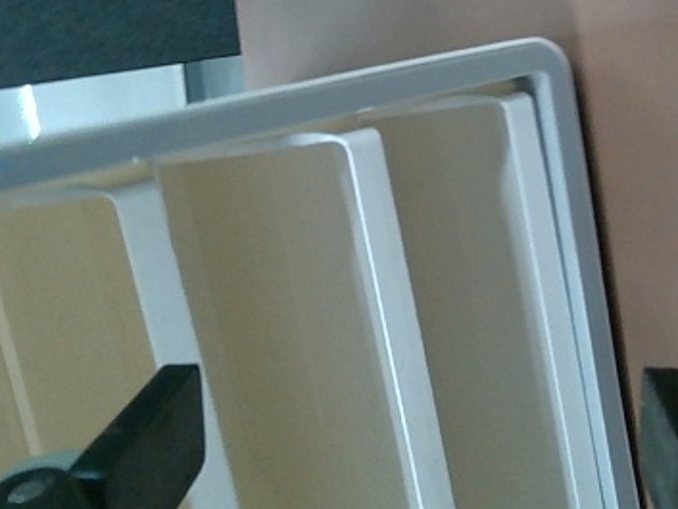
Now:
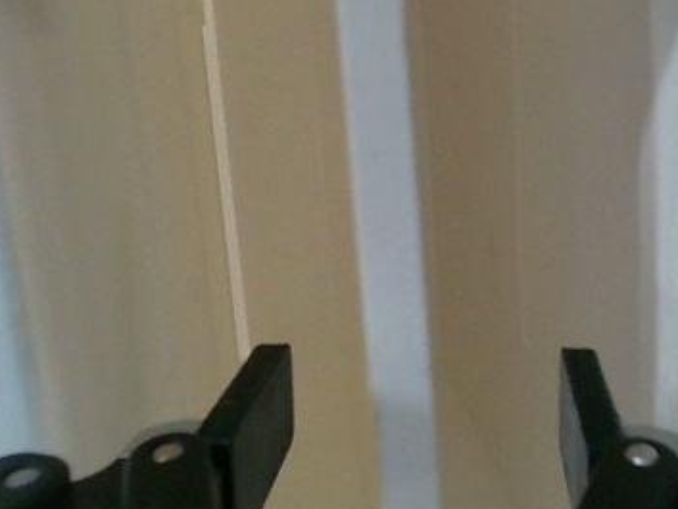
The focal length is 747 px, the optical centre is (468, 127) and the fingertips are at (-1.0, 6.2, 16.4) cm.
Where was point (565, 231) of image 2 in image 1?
[315, 329]
